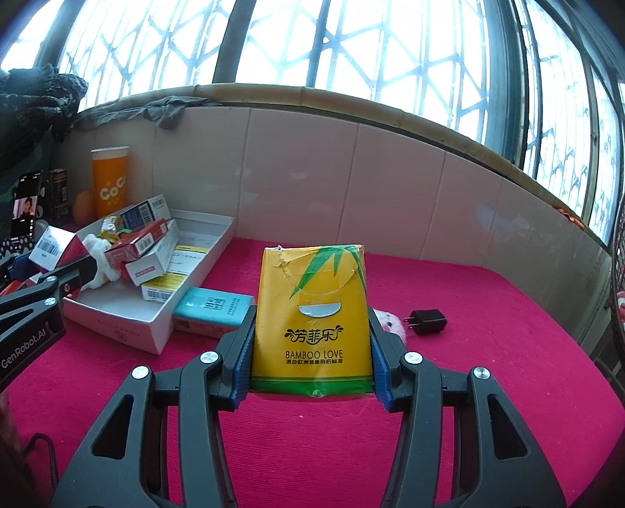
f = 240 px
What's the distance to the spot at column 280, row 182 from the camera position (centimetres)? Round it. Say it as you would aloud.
Forty-two centimetres
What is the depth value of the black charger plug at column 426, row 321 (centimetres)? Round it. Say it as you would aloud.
Twenty-five centimetres
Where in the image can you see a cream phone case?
Not found
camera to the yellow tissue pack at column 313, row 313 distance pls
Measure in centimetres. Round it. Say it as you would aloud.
Ten centimetres
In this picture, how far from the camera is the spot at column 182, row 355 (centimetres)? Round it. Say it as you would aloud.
Eighteen centimetres
